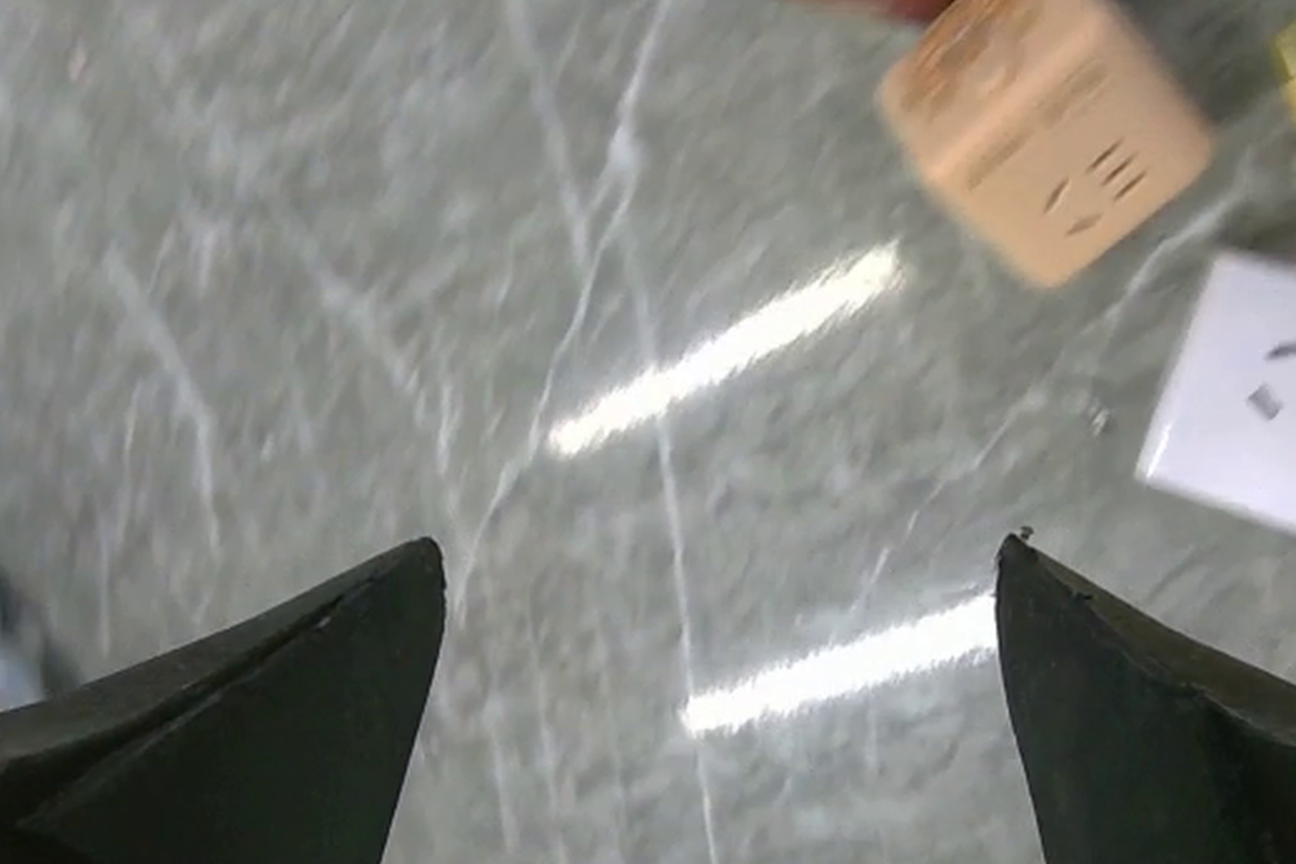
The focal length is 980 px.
For grasp planning: is the width of the plug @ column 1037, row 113 more than 20 cm?
Answer: no
Does the plug have to move left or right to be centred horizontally in the picture?
Answer: left
